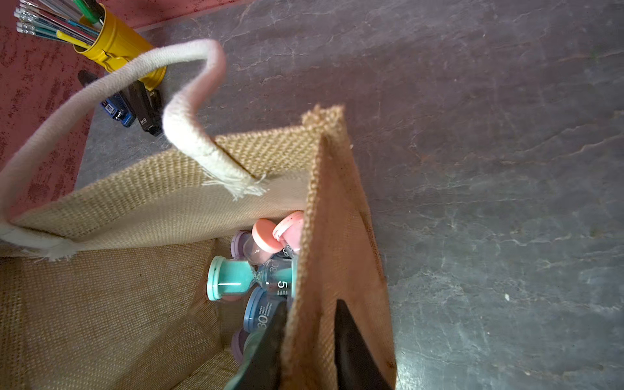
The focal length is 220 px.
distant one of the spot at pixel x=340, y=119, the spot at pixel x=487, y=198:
the spot at pixel x=487, y=198
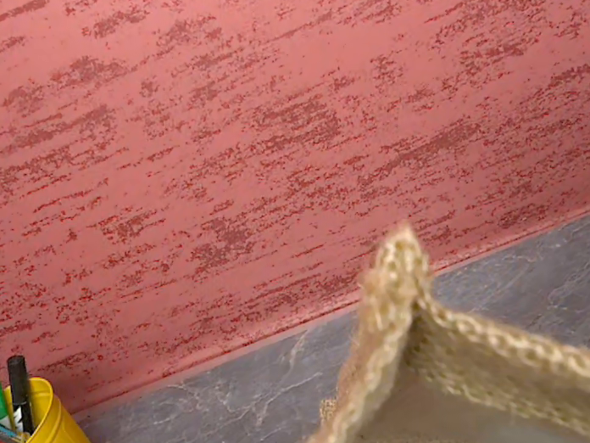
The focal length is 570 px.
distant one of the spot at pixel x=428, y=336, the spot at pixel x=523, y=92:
the spot at pixel x=523, y=92
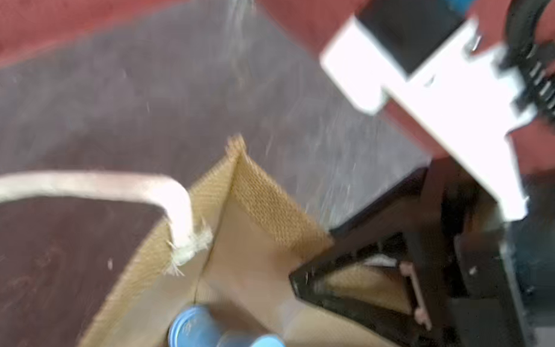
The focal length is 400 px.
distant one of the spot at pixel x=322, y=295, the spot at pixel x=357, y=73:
the spot at pixel x=322, y=295
